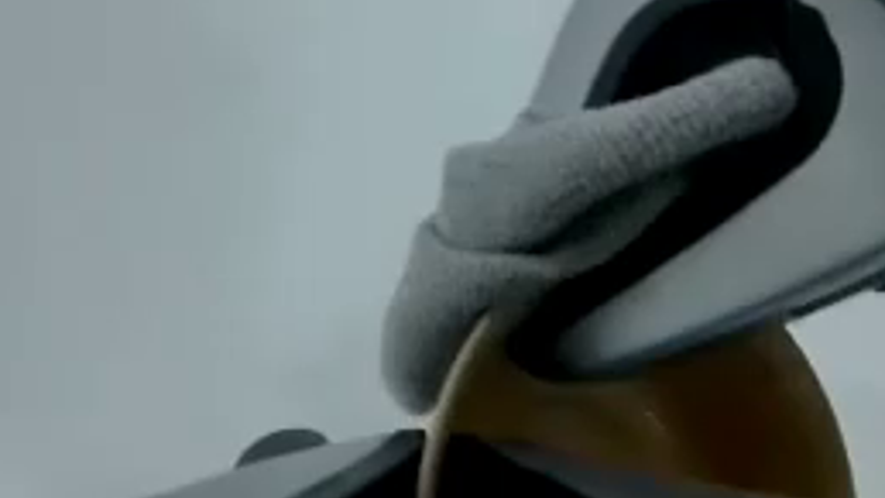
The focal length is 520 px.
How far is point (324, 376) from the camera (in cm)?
28.0
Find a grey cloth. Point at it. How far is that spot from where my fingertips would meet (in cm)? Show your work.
Where the fingertips would meet: pixel (466, 427), depth ≈ 11.0 cm
Grey cloth: pixel (547, 197), depth ≈ 8.6 cm
Ahead = object depth - fingertip depth = 8.6 - 11.0 = -2.4 cm
Right of the fingertips ≈ 1.1 cm
Down from the fingertips ≈ -5.2 cm
Distance = √(ahead² + right² + down²) = √((-2.4)² + 1.1² + (-5.2)²) = 5.8 cm
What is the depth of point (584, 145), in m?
0.085
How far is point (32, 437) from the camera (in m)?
0.191
